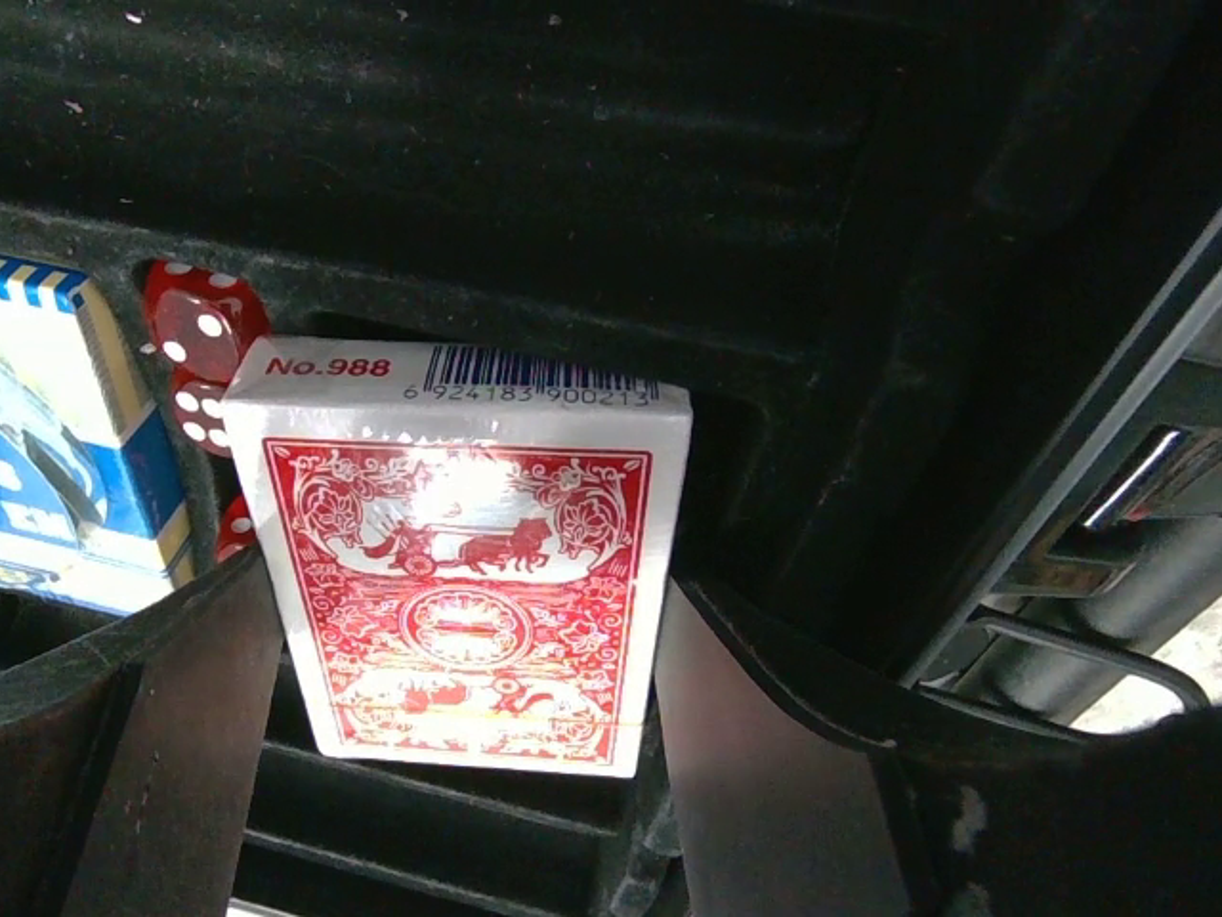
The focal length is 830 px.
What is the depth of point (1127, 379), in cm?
7.0
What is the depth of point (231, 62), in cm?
11.1
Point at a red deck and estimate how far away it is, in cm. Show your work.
Pixel: (468, 478)
Edges: (261, 540), (667, 571)
Size in pixels = √((667 - 261)² + (571 - 540)²) = 407 px
Real size ≈ 6.3 cm
Depth = focal length × real size / size in pixels = 830 × 6.3 / 407 = 12.8 cm
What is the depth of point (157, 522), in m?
0.160
